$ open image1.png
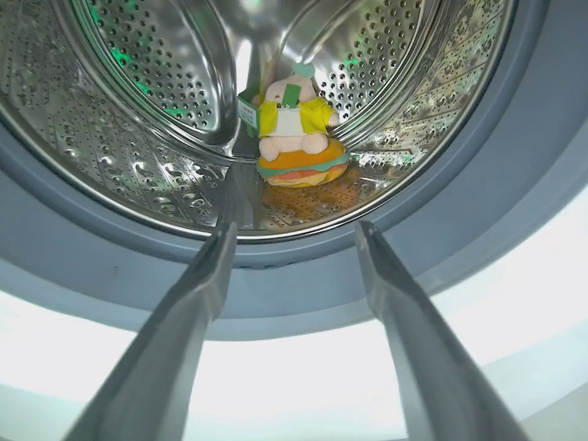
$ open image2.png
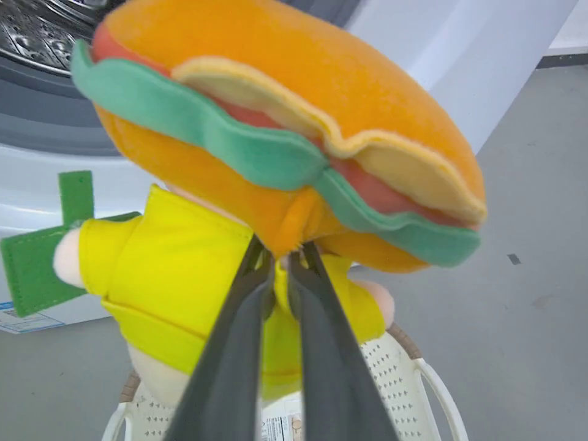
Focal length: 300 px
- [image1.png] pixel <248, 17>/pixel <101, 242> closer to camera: pixel <101, 242>
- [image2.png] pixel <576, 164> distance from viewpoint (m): 0.677
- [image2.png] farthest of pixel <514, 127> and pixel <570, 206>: pixel <514, 127>
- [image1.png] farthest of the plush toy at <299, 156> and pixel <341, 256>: plush toy at <299, 156>
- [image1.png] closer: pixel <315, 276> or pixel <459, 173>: pixel <459, 173>
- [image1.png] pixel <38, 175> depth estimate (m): 0.208
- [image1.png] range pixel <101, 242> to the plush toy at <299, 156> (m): 0.294
